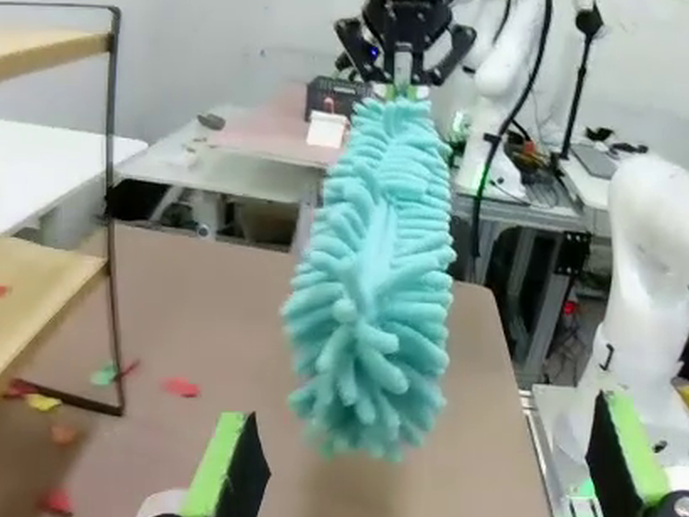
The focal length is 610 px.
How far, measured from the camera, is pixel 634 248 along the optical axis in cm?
67.3

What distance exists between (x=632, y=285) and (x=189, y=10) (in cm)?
310.6

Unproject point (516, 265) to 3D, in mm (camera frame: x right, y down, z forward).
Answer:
(647, 28, 2241)

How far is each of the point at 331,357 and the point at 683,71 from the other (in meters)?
3.73

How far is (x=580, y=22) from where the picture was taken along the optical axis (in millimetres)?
1956

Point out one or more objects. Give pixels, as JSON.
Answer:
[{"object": "duster", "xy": [374, 282]}]

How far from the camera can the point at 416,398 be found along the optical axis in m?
0.24

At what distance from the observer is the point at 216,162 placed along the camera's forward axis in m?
2.03

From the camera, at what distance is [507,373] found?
2.258 feet

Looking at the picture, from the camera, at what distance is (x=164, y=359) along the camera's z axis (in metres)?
0.62

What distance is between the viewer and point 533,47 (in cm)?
160.7

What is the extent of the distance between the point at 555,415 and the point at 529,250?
146.5 cm

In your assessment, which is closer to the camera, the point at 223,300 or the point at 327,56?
the point at 223,300

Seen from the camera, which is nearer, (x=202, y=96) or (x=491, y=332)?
(x=491, y=332)

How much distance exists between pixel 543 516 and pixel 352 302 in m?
0.37

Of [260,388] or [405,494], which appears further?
[260,388]

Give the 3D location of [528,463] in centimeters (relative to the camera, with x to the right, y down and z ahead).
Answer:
(17.4, 19.9, 54.6)

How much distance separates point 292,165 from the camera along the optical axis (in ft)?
6.76
